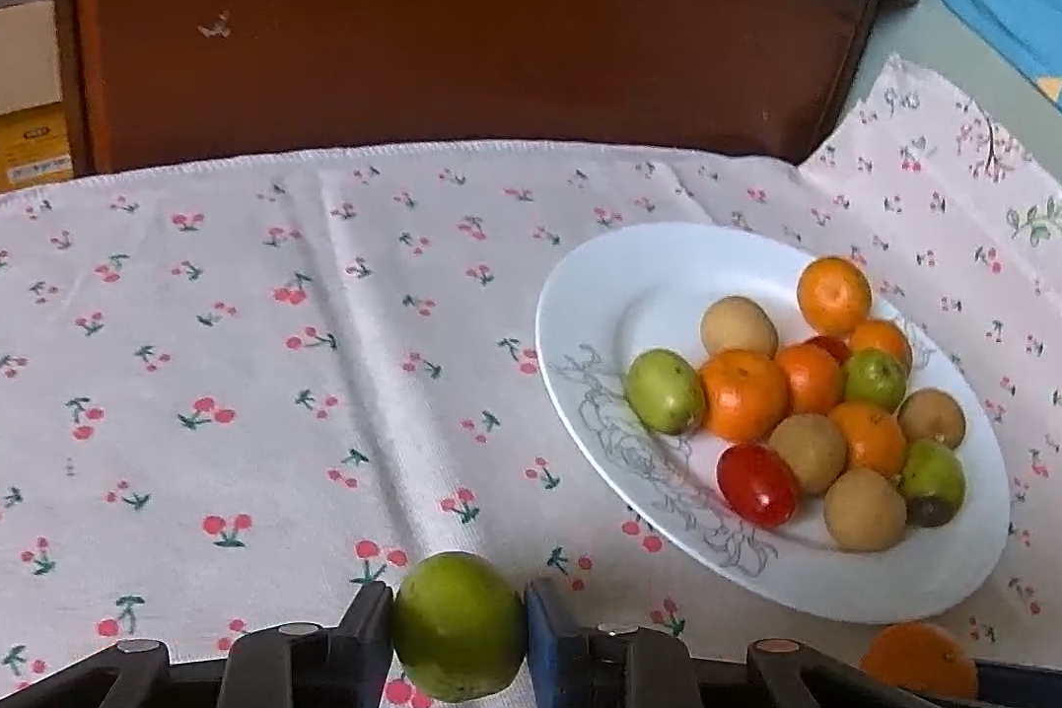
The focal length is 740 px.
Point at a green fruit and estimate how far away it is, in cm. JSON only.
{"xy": [460, 631], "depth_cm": 14.1}
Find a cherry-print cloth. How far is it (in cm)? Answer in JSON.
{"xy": [180, 403], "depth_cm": 22.8}
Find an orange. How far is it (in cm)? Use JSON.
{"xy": [745, 386], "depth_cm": 23.3}
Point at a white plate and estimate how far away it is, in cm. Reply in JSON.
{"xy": [636, 288], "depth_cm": 29.4}
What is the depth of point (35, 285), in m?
0.255
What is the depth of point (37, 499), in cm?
19.3
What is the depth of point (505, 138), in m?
0.372
